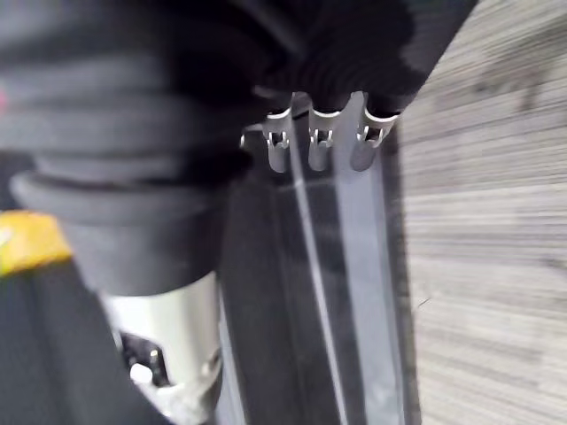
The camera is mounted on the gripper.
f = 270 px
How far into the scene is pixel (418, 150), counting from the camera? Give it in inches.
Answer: 23.6 inches
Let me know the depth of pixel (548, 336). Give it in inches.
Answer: 19.7 inches
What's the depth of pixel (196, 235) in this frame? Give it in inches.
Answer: 2.8 inches
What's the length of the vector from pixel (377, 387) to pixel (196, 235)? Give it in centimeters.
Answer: 75.6 centimeters
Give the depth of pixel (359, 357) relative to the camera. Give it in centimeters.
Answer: 67.6 centimeters
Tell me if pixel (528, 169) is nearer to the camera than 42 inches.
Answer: yes
